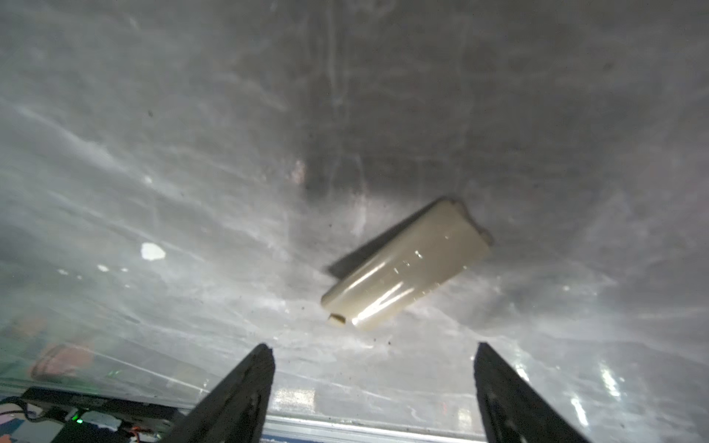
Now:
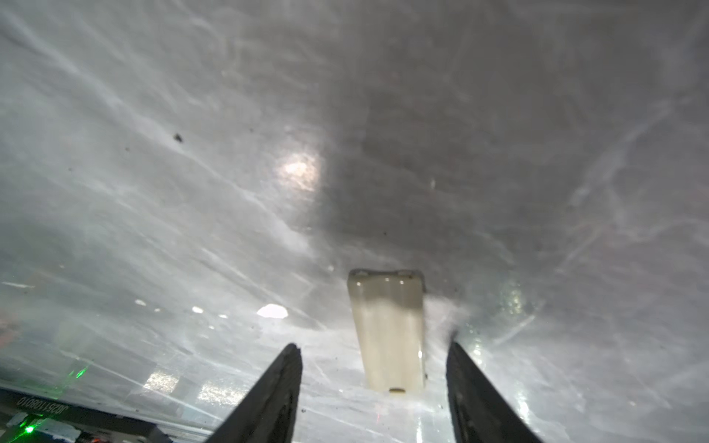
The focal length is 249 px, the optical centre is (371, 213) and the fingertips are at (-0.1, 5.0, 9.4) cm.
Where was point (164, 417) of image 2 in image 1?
[180, 400]
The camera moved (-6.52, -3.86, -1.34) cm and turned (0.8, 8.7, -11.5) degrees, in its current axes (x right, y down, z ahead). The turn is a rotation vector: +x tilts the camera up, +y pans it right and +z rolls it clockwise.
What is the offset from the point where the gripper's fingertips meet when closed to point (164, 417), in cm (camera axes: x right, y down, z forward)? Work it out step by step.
Same point in image 1: (180, 400)
Lens distortion: small
Without the rotation = (180, 400) rotated by (-0.8, -8.7, 11.5) degrees = (66, 383)
Shift in x = 66 - 164 = -98 px
Pixels from centre = 66 - 371 = -305 px
Depth = (focal length × move right - pixels from centre × move ahead) / shift = (249 × (-6.52) - (-305) × (-1.34)) / (-98) = (-1623.48 - 408.7) / (-98) = -2032.18 / (-98) = 20.7 cm
Right of the camera ≈ -17.4 cm
Down from the camera ≈ 15.9 cm
From the fingertips = (right, down, depth) - fingertips = (-17.4, 15.9, 20.7) - (-0.1, 5.0, 9.4) = (-17.3, 10.9, 11.3) cm
Between the fingers? no
